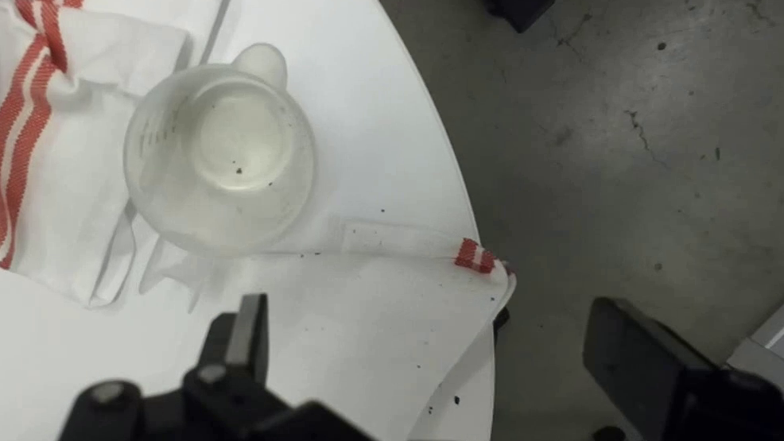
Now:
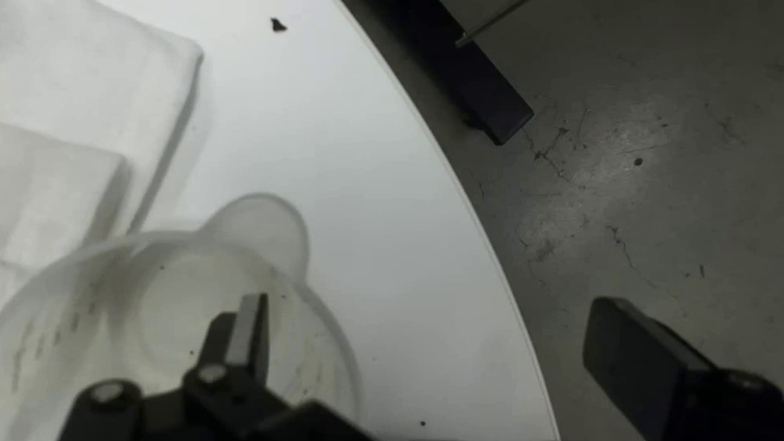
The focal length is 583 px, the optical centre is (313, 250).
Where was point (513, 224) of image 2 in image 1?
[533, 110]
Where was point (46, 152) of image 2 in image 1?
[143, 30]
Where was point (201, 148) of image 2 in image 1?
[235, 27]
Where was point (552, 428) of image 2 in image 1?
[466, 213]
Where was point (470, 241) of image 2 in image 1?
[411, 87]
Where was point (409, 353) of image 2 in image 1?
[371, 162]
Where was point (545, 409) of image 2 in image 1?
[461, 200]
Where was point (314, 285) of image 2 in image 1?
[309, 117]
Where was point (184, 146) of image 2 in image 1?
[225, 26]
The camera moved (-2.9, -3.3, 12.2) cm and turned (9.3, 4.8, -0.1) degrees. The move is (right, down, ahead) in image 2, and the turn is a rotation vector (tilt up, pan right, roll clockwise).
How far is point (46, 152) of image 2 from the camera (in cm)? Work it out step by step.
Match in image 1: (143, 30)
Lens distortion: small
With the camera's turn undone = (143, 30) rotated by (-9.3, -4.8, 0.1) degrees = (98, 128)
Disparity in x = 98 − 46 = 52 px
Pixels from centre = 98 − 313 = -215 px
Depth = (focal length × move right − pixels from centre × move ahead) / disparity = (583 × (-2.9) − (-215) × 12.2) / 52 = (-1690.7 − (-2623)) / 52 = 932.3 / 52 = 17.9 cm
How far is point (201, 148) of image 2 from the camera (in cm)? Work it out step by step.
Match in image 1: (235, 27)
Lens distortion: small
With the camera's turn undone = (235, 27) rotated by (-9.3, -4.8, 0.1) degrees = (190, 127)
Disparity in y = 127 − 148 = -21 px
Pixels from centre = 127 − 250 = -123 px
Depth = (focal length × move down − pixels from centre × move ahead) / disparity = (583 × (-3.3) − (-123) × 12.2) / (-21) = (-1923.9 − (-1500.6)) / (-21) = -423.3 / (-21) = 20.2 cm
